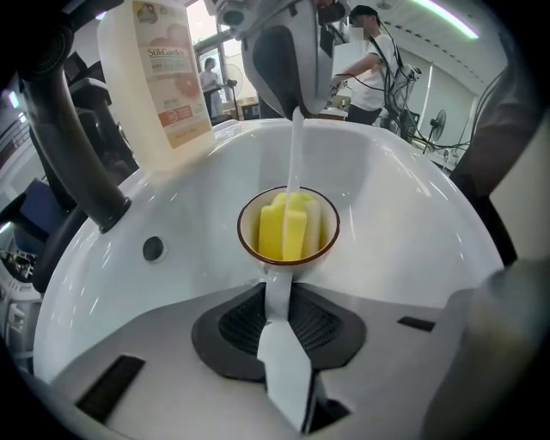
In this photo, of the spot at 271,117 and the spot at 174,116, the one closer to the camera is the spot at 174,116.
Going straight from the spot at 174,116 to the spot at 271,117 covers 2867 mm.
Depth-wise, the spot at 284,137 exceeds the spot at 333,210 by 122 mm.
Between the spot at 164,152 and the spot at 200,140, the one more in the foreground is the spot at 164,152.
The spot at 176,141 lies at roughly 113 mm from the camera.
